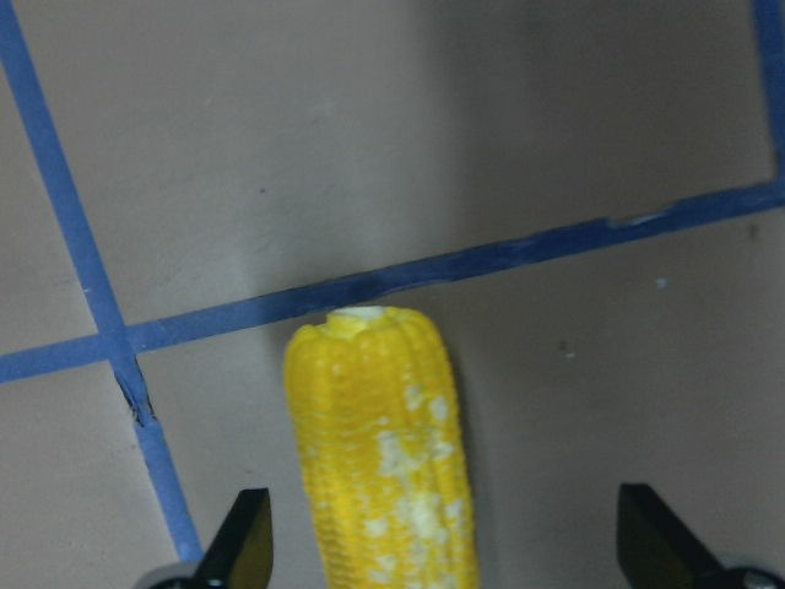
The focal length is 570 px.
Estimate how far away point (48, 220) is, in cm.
19.2
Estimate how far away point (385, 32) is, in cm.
18.0
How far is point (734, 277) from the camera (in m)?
0.20
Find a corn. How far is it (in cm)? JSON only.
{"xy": [369, 383], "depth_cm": 16.2}
